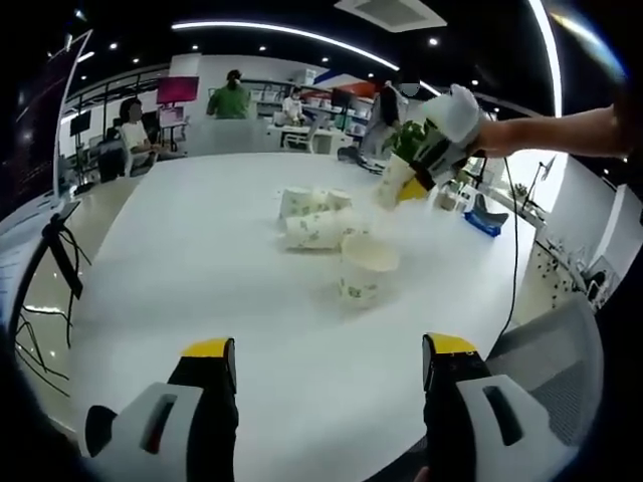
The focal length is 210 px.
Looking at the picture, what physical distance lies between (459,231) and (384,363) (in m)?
0.570

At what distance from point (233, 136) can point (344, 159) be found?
611 millimetres

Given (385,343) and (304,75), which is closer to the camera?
(385,343)

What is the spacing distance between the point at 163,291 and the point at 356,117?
5576mm

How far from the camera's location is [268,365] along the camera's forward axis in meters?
0.196

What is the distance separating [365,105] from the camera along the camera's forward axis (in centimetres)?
472.2

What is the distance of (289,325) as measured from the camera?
0.807 ft

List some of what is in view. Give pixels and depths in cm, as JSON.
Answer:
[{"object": "tilted cup", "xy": [396, 179], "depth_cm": 32.4}]

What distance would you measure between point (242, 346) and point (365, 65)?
6.024 m

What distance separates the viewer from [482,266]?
44.8cm

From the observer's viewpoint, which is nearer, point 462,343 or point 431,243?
point 462,343

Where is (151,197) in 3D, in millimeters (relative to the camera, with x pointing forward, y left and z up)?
(458, 517, 131)

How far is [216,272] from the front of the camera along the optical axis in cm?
29.3

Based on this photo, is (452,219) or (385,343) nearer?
(385,343)

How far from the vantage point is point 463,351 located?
74mm

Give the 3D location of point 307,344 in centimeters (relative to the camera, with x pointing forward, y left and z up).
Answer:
(22.8, 2.2, -12.0)

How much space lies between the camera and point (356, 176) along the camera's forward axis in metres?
0.908

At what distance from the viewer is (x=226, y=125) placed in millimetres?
887
